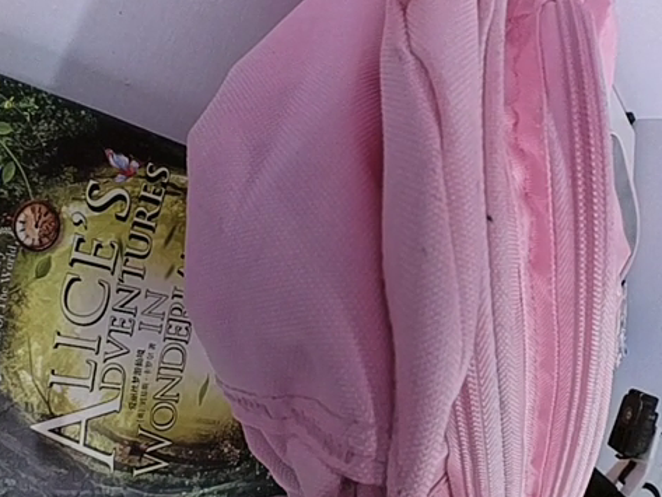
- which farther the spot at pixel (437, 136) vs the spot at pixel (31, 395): The spot at pixel (31, 395).
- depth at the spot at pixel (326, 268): 3 inches.
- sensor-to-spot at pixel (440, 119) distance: 3 inches.
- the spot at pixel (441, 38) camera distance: 3 inches.
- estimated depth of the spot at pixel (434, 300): 3 inches.
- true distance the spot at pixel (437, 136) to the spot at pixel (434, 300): 1 inch.
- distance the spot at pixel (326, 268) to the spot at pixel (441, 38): 2 inches.
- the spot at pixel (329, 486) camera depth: 3 inches.
